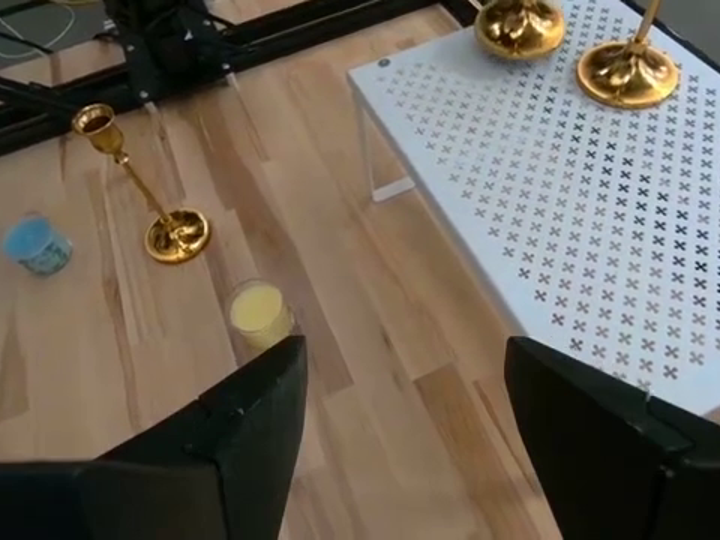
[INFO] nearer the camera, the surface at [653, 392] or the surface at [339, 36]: surface at [653, 392]
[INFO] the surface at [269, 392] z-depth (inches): 3
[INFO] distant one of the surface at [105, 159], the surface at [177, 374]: surface at [105, 159]
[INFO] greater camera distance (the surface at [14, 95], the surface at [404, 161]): surface at [14, 95]
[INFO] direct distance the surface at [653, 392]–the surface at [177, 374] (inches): 14
